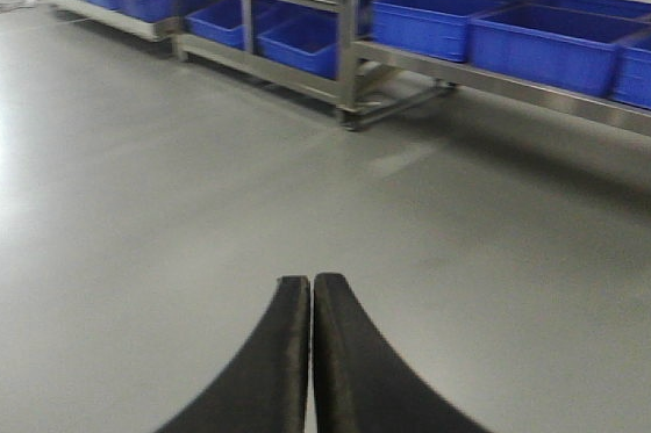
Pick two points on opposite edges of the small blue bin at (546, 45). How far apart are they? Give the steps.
Real size ≈ 47.0 cm
Endpoints: (471, 31), (618, 59)
Size in the image = √((618 − 471)² + (59 − 31)²) = 150 px
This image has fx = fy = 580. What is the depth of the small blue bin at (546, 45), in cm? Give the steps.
Depth = focal length × real size / size in the image = 580 × 47.0 / 150 = 181.7 cm
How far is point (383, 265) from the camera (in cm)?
163.3
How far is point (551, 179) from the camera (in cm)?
206.8
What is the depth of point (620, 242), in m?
1.718
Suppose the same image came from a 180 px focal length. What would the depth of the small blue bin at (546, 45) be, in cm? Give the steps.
Depth = focal length × real size / size in the image = 180 × 47.0 / 150 = 56.4 cm
